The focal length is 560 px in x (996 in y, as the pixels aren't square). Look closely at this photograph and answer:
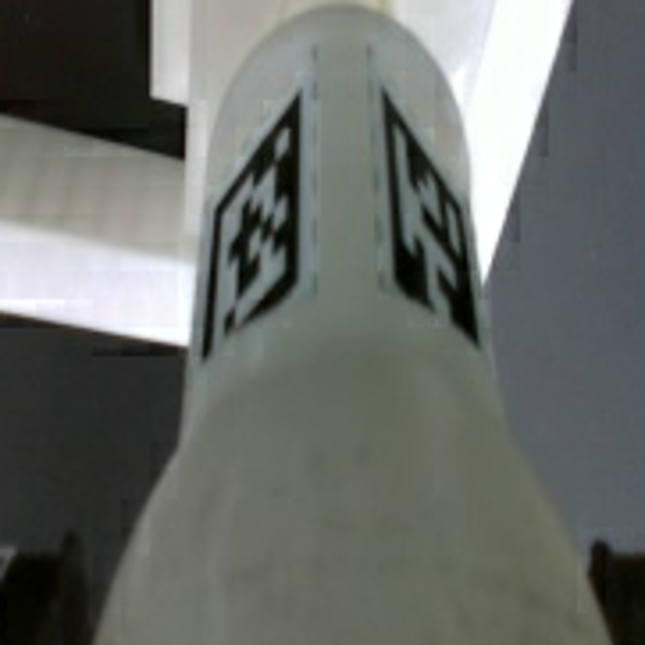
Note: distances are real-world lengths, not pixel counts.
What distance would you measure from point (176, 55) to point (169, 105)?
19 mm

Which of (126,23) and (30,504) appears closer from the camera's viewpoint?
(126,23)

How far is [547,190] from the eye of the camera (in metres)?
0.20

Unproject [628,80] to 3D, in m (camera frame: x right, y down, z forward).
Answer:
(0.100, -0.045, 0.188)

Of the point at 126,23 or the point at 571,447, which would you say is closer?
the point at 126,23

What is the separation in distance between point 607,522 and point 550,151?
13.8 cm

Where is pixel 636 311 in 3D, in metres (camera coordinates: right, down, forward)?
(0.124, -0.003, 0.229)

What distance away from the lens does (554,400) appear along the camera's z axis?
247 millimetres

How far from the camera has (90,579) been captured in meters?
0.28

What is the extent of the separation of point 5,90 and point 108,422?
9.0 cm

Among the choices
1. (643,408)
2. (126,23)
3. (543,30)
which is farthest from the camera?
(643,408)

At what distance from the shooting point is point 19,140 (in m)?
0.17

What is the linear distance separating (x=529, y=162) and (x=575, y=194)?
0.02 m

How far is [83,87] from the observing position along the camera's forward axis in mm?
174

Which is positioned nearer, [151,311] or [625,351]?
[151,311]

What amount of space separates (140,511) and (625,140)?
0.21 m

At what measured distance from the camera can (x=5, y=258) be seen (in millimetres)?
162

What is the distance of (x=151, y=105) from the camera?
0.18m

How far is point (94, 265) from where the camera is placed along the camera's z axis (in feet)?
0.54

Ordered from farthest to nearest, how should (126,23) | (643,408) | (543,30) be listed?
(643,408) → (126,23) → (543,30)

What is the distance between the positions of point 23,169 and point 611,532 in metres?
0.28

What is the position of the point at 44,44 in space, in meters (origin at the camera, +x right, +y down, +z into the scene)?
(-0.085, -0.048, 0.168)

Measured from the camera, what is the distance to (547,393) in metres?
0.24
